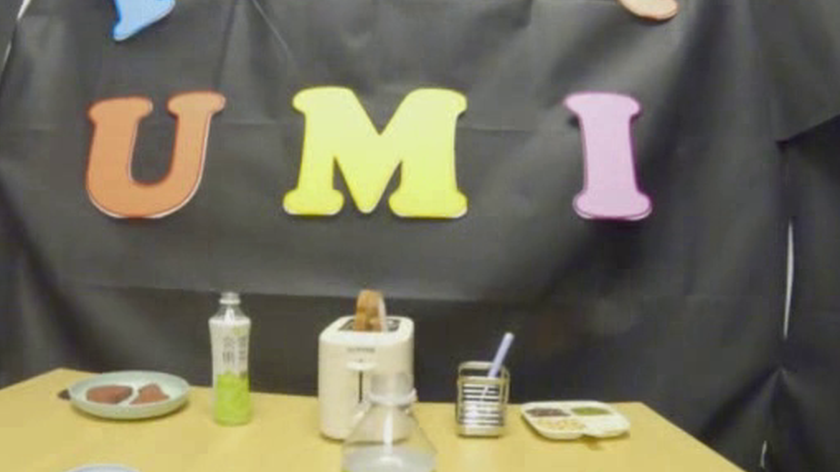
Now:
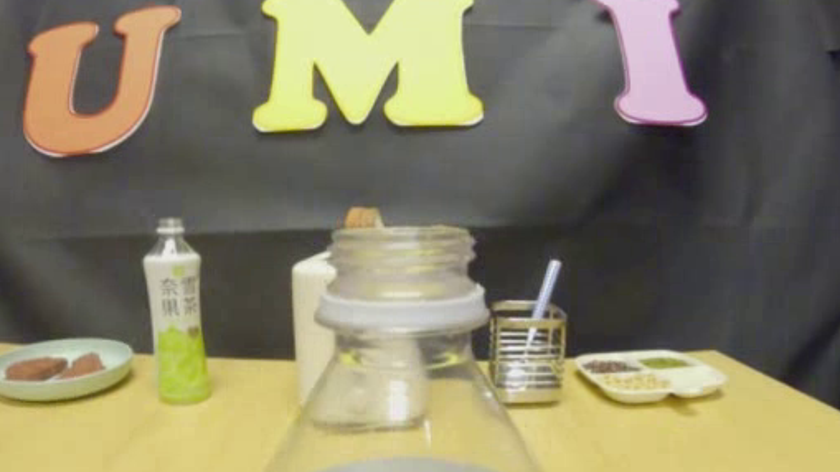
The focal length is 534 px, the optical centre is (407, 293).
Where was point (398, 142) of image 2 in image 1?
[398, 229]
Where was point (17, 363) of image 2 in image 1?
[93, 388]
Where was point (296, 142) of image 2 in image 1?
[317, 224]
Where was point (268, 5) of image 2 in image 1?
[297, 101]
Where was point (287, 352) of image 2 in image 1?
[312, 391]
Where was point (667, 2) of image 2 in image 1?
[629, 106]
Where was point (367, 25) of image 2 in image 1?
[378, 125]
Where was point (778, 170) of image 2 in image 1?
[714, 252]
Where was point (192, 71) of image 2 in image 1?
[233, 155]
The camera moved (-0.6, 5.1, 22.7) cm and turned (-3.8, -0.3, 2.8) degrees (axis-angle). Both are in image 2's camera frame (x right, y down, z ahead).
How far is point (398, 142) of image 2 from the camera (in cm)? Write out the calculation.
In image 1: (398, 229)
Lens distortion: too large to triangulate
Depth ≈ 73.9 cm
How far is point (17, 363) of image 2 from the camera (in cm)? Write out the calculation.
In image 1: (93, 388)
Lens distortion: too large to triangulate
Depth ≈ 55.6 cm
